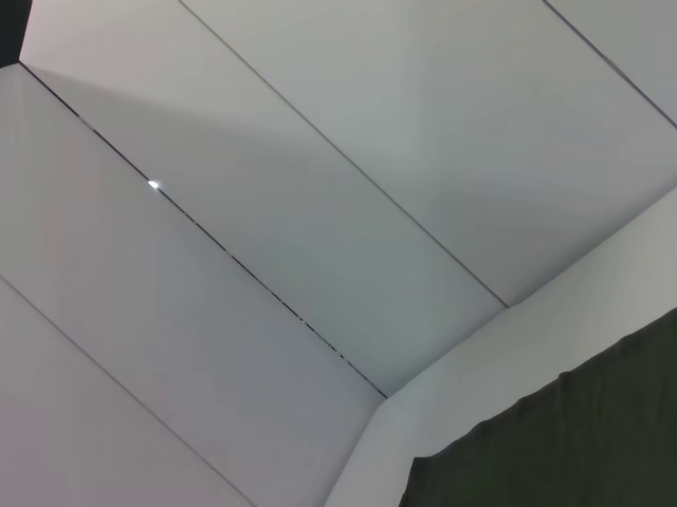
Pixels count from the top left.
### Pick the farther one: the shirt at [571, 445] or the spot at pixel [154, 362].
In this photo, of the shirt at [571, 445] and the spot at pixel [154, 362], the more distant one is the spot at pixel [154, 362].

### How far away from the viewer does the spot at pixel [277, 177] sit?
The spot at pixel [277, 177] lies at roughly 126 cm from the camera.

### distance camera the spot at pixel [251, 139]
From where the picture was taken, the spot at pixel [251, 139] is about 124 cm away.

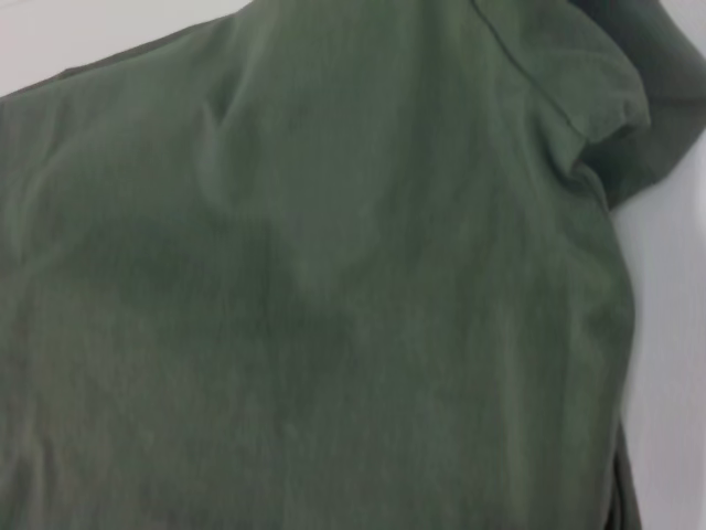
### How far away from the viewer does the spot at pixel [543, 393] sit?
The spot at pixel [543, 393] lies at roughly 20 cm from the camera.

### distance camera the shirt at [308, 287]
From where the picture was taken, the shirt at [308, 287] is about 24 cm away.

